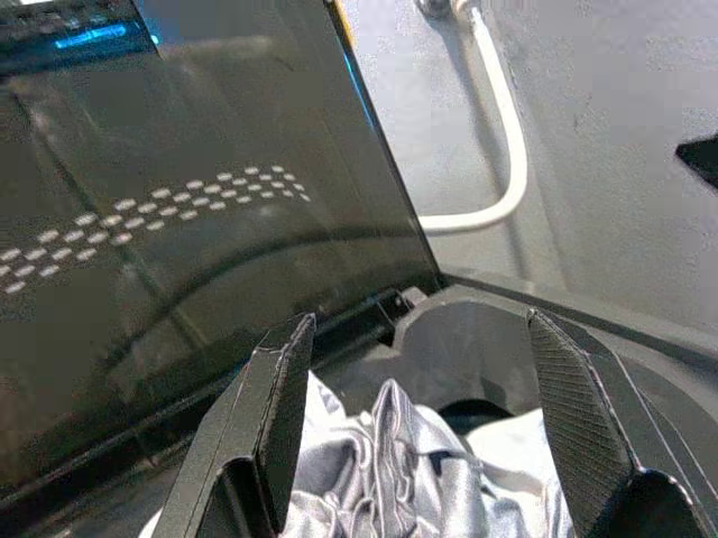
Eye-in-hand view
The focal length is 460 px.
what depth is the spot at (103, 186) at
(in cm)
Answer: around 31.3 cm
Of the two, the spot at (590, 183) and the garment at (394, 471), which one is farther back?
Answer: the spot at (590, 183)
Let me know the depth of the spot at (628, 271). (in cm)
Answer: around 69.0 cm
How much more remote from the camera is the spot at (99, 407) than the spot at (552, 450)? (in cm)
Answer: around 24.3 cm
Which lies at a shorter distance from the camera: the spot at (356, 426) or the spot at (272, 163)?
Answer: the spot at (356, 426)
